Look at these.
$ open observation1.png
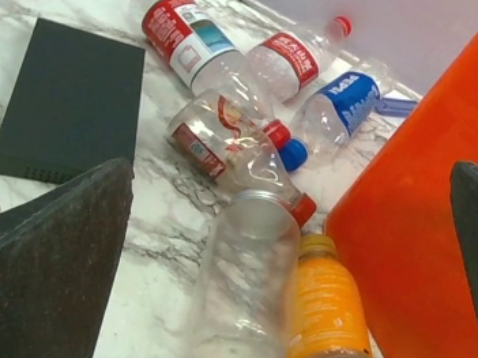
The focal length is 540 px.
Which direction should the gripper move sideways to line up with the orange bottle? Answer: right
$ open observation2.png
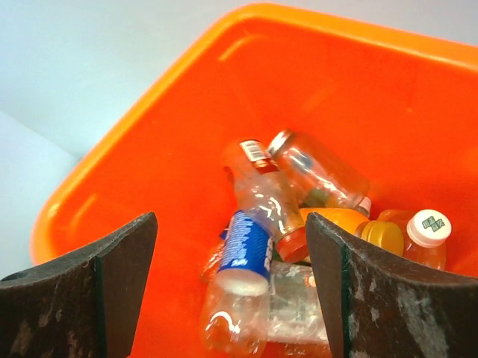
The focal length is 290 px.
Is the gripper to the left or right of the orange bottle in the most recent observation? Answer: left
